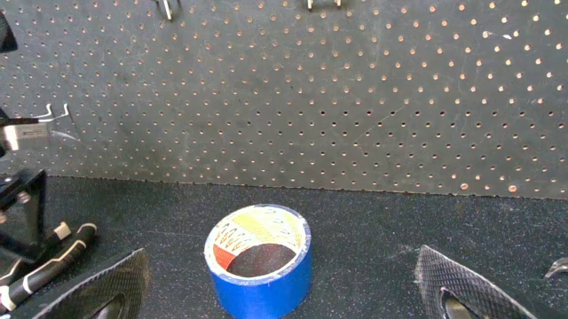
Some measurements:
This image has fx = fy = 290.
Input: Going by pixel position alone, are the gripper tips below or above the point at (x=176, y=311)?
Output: above
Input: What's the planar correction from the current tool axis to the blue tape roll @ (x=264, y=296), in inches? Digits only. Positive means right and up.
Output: (-0.6, -4.7)
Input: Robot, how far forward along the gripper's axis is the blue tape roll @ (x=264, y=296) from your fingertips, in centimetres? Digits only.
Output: 7.0
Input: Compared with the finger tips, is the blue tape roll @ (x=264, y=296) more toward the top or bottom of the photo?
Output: bottom
